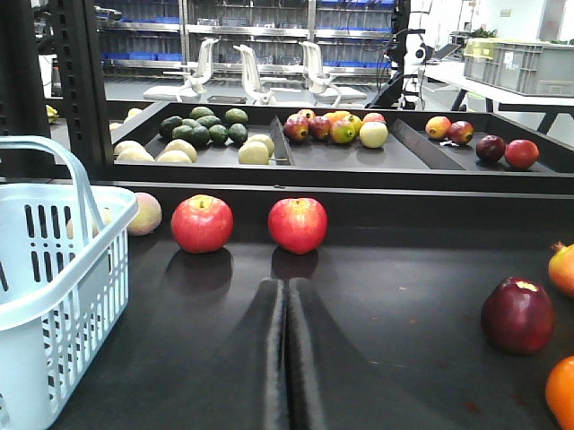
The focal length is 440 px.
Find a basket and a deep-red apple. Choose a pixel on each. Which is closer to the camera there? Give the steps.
Basket: pixel (63, 282), depth ≈ 36.7 cm
Deep-red apple: pixel (296, 219), depth ≈ 69.9 cm
Depths: 36.7 < 69.9
Closer: basket
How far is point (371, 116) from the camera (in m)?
1.459
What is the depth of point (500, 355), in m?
0.520
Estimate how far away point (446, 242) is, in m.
0.791
